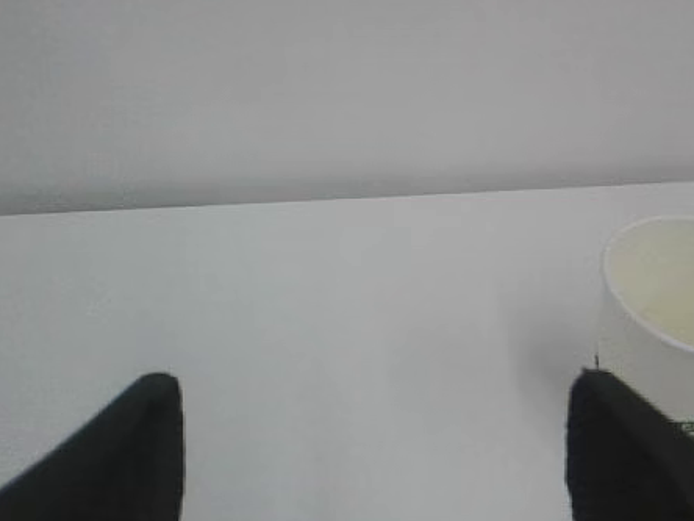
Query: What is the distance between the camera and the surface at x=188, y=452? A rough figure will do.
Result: 41 centimeters
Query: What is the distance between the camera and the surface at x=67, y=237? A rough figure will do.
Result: 54 centimeters
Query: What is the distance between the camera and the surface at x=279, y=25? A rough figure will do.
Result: 49 centimeters
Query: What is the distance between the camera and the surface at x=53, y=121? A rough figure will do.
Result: 54 centimeters
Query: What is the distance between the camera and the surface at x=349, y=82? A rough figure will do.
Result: 52 centimeters
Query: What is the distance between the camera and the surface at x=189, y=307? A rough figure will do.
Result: 49 centimeters
